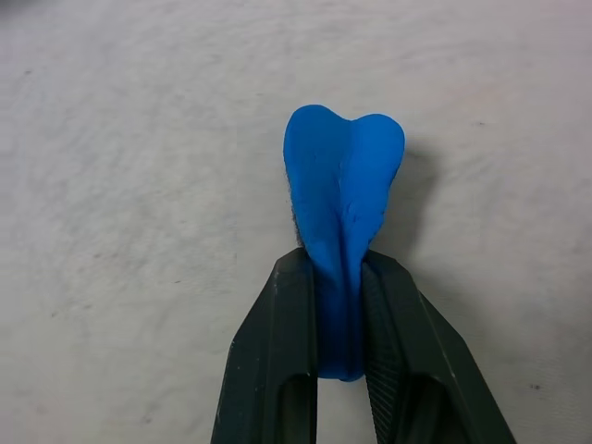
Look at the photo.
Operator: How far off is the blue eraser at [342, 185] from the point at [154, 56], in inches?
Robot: They're about 4.1 in apart.
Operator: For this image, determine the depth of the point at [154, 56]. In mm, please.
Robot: Somewhere near 148 mm.
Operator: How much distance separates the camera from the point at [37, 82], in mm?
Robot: It's 153 mm away.
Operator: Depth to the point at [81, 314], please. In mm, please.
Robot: It's about 121 mm away.
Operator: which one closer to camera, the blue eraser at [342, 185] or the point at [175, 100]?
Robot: Going with the blue eraser at [342, 185].
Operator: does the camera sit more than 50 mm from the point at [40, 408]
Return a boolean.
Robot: true
